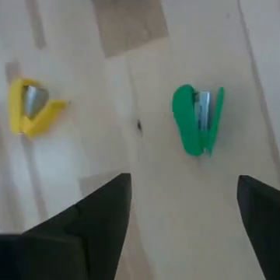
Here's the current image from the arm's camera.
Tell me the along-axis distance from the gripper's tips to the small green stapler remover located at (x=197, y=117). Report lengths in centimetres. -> 3.7
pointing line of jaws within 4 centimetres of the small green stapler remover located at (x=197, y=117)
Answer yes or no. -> Yes.
